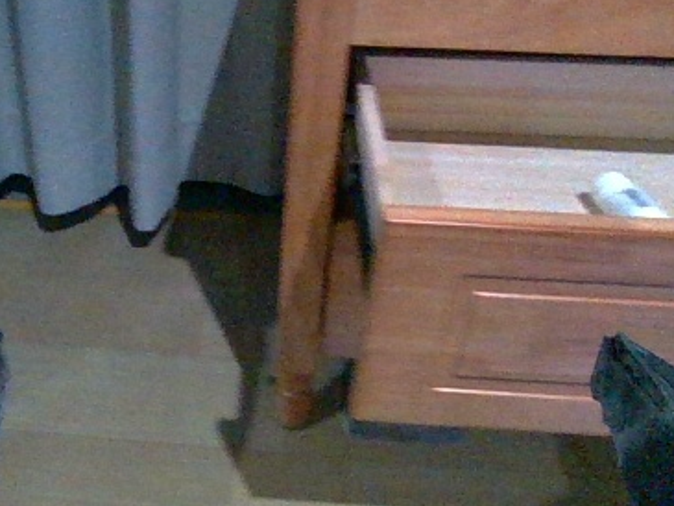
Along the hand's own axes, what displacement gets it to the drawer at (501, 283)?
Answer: right by 13.6 centimetres, down by 16.4 centimetres and forward by 24.4 centimetres
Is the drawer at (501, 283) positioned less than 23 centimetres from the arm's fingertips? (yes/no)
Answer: no
